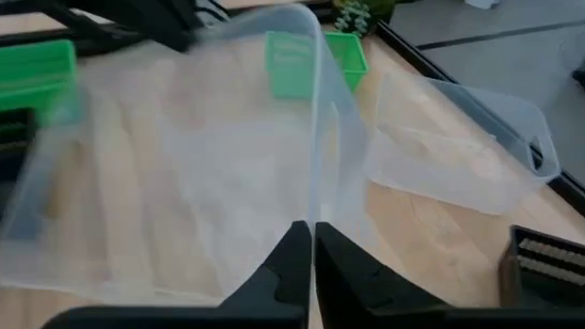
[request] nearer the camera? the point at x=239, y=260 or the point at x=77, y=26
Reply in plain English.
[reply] The point at x=239, y=260.
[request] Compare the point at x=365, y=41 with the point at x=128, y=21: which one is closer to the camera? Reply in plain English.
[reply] Should be the point at x=128, y=21.
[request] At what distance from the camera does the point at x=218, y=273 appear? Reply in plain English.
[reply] The point at x=218, y=273 sits about 13.0 inches away.
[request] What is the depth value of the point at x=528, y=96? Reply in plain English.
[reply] 80.3 inches.
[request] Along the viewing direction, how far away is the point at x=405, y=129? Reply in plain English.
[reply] 19.9 inches or so.
